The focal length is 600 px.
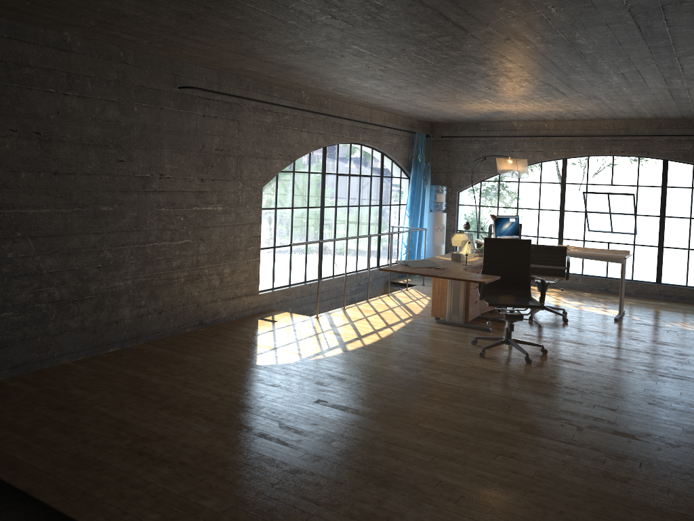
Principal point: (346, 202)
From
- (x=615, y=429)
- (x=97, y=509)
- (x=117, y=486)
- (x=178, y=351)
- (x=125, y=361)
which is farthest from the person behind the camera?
(x=178, y=351)

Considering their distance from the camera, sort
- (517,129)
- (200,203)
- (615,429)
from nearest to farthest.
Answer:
1. (615,429)
2. (200,203)
3. (517,129)

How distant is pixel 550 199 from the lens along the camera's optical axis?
23.1 meters

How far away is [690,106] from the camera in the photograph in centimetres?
703

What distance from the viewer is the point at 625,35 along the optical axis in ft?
12.9

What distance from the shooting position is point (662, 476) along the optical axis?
124 inches

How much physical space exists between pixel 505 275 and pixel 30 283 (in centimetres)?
400

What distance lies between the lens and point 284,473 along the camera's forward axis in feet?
9.92

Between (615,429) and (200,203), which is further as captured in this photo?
(200,203)

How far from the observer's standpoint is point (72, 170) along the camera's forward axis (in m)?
4.59

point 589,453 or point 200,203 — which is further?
point 200,203

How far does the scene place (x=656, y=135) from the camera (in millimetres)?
8217

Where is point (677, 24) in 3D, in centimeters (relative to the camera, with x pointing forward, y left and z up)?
(362, -200, 108)

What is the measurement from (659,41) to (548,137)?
516 centimetres

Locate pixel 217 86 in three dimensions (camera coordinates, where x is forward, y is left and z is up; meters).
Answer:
(5.86, 1.26, 1.13)

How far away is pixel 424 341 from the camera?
5666 millimetres

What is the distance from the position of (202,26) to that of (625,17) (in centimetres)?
272

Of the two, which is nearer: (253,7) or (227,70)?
(253,7)

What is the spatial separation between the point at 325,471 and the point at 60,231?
278cm

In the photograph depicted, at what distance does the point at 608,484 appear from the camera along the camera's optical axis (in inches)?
120

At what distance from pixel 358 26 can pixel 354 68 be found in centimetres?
151

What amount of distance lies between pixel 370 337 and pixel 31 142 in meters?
3.35

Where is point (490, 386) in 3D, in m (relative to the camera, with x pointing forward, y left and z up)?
(4.47, -1.07, -1.37)
